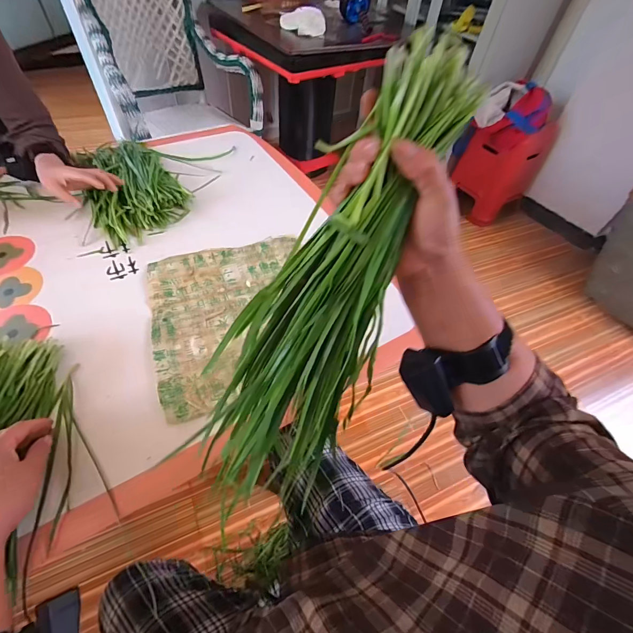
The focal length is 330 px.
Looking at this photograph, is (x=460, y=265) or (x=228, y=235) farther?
(x=228, y=235)

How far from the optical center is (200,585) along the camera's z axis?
0.522 metres

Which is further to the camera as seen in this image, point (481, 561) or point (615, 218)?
point (615, 218)

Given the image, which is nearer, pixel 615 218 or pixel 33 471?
pixel 33 471

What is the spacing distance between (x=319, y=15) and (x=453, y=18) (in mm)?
675

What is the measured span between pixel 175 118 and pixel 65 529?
5.187ft

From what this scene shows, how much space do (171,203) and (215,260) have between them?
0.563ft

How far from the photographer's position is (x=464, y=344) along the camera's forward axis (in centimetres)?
28.1

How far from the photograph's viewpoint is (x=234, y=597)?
0.493 metres

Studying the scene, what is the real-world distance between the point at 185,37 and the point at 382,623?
206.9 centimetres

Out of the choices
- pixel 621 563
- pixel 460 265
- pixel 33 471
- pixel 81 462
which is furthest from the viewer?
pixel 81 462

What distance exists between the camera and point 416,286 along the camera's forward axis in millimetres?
273

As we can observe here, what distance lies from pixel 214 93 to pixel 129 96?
0.814 metres

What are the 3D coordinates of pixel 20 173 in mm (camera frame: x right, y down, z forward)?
(-563, -272, 625)

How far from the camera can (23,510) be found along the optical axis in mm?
306

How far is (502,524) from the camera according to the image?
8.58 inches

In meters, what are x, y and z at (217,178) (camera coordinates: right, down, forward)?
(-0.220, -0.307, 0.731)

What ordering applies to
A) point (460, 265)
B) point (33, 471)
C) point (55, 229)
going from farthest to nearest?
point (55, 229)
point (33, 471)
point (460, 265)

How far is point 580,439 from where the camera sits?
24.9 centimetres

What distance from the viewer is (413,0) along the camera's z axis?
4.927 feet

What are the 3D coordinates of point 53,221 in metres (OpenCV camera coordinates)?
(-0.483, -0.174, 0.603)

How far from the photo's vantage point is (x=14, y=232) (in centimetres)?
58.3

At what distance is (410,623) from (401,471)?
98.5 centimetres
